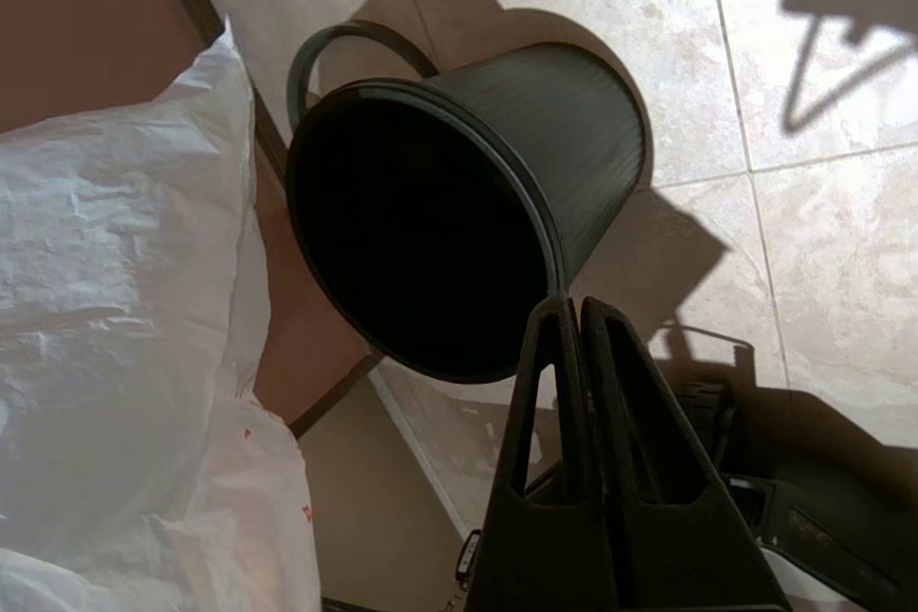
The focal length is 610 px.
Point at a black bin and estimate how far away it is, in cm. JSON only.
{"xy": [466, 171], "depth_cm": 67.9}
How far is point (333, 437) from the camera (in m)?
1.037
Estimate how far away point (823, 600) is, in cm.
52.3
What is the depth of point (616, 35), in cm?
58.9
